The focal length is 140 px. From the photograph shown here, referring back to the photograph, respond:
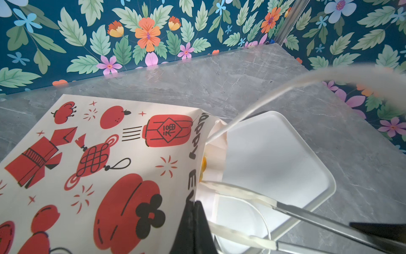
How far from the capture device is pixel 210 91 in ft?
1.395

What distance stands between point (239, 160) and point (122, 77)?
1.230 ft

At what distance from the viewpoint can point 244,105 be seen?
416 mm

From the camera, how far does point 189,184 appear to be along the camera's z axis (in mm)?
132

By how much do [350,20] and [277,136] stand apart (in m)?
0.462

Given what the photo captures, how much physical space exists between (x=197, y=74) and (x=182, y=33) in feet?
0.405

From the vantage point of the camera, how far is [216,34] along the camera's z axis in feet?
1.634

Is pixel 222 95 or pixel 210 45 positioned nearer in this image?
pixel 222 95

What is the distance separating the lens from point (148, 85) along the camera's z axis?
40.3 centimetres

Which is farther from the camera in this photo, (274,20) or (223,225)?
(274,20)

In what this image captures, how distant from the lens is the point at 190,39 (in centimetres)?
46.4

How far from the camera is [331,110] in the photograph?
0.459 meters

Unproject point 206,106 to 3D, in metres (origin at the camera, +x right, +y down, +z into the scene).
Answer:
(0.031, -0.059, 0.395)

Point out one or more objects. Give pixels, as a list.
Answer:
- paper bag (110, 154)

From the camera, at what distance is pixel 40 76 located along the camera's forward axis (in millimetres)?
350

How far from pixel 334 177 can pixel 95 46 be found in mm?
661

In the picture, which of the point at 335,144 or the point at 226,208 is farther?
the point at 335,144

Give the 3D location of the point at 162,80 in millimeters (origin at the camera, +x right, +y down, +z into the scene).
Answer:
(-97, -133, 418)
